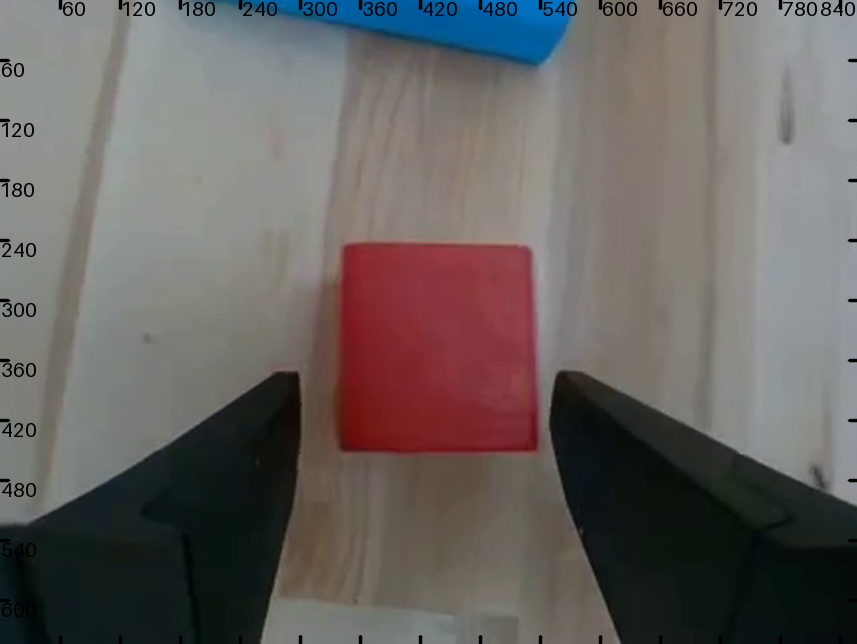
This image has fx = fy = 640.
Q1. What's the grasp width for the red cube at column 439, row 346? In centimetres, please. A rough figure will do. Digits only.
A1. 3

